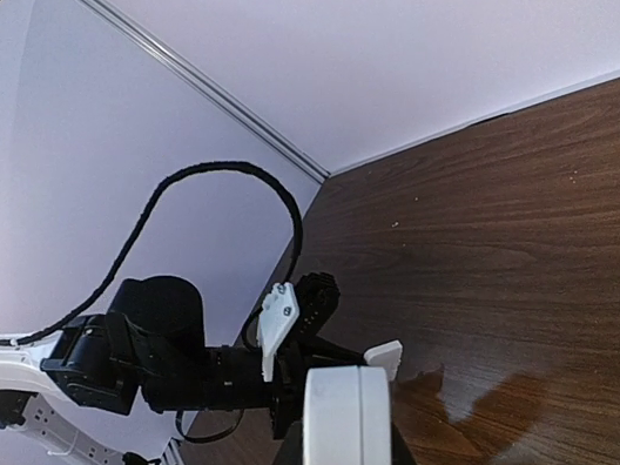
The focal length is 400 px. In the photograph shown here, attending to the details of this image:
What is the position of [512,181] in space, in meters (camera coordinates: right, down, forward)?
(0.234, -0.059, 0.419)

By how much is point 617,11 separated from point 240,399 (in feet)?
1.836

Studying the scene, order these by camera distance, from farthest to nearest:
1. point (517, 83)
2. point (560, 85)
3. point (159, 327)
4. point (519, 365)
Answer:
point (517, 83), point (560, 85), point (519, 365), point (159, 327)

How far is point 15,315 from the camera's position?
652 mm

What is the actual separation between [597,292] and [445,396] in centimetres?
16.3

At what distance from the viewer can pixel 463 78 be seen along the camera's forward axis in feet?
1.735

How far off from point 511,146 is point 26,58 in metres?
0.977

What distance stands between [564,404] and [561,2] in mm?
427

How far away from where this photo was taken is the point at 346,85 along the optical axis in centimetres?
67.8

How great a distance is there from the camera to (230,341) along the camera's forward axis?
86.0 centimetres

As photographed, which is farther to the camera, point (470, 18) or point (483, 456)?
point (470, 18)

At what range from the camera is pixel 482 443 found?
0.270 meters

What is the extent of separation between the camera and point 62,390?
28.8 cm

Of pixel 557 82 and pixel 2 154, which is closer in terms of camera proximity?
pixel 557 82

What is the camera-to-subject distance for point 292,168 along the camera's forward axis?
983mm

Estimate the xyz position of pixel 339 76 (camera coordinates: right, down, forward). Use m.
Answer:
(0.051, -0.275, 0.668)

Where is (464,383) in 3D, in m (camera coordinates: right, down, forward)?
(0.137, 0.136, 0.321)

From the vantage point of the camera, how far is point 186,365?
27.3 cm

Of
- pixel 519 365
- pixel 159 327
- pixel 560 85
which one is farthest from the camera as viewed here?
pixel 560 85

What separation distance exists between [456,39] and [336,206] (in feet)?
1.345

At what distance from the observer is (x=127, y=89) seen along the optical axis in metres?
0.806

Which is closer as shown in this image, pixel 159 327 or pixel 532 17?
pixel 159 327

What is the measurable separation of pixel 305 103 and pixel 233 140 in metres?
0.223
